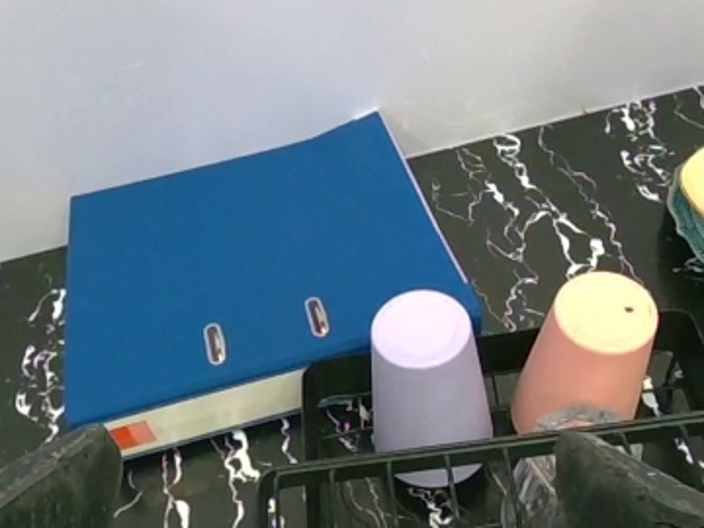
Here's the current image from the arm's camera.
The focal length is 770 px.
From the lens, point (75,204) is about 0.738 meters away.
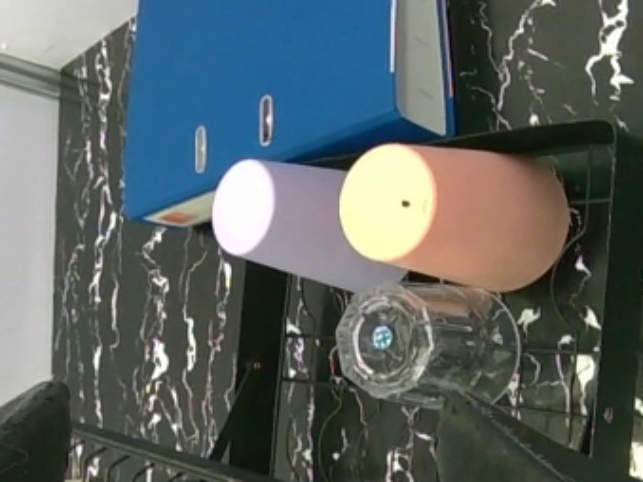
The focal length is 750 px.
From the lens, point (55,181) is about 0.972 meters away.
